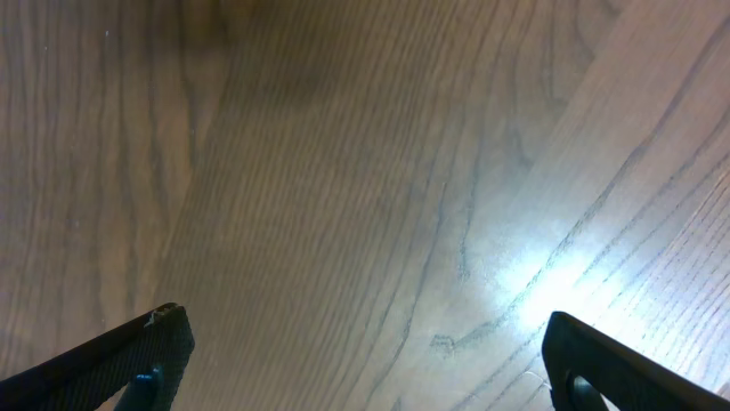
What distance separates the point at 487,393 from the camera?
0.251m

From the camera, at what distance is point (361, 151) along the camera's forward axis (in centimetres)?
21.5

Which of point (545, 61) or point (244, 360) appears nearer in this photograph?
point (545, 61)

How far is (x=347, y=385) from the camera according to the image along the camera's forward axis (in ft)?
0.840

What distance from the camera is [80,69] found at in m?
0.212

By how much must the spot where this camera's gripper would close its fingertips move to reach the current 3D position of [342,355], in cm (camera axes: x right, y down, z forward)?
(-1.3, 6.8, 15.5)

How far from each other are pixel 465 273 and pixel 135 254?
21.3 centimetres

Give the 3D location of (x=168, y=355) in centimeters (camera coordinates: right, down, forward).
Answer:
(-4.5, 3.6, 8.6)

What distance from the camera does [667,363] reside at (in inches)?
9.35

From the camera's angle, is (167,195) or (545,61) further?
(167,195)

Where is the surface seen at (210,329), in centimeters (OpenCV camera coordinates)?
(-10.3, 8.5, 25.1)

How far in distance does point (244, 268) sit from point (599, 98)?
9.08 inches

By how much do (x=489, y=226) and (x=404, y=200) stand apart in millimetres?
54

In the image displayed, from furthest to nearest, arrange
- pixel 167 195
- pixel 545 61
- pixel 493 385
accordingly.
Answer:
pixel 493 385 > pixel 167 195 > pixel 545 61

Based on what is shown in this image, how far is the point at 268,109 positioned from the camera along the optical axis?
0.694ft

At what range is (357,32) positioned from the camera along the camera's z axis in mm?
199

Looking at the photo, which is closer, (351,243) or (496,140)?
(496,140)

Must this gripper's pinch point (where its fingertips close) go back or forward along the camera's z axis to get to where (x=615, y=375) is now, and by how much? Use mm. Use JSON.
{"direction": "back", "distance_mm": 26}

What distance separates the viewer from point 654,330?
232mm

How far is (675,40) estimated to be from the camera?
0.626 ft

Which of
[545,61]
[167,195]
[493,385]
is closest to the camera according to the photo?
[545,61]

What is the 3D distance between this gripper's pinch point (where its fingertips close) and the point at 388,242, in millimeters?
135

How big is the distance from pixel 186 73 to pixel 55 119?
0.291 ft

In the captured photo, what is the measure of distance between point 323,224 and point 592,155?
0.160m

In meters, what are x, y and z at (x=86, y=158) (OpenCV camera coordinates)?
(-0.170, -0.028, 0.226)

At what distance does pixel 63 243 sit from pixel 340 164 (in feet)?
0.630

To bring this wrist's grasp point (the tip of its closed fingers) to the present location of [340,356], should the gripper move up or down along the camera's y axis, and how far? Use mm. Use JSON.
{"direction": "down", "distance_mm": 69}
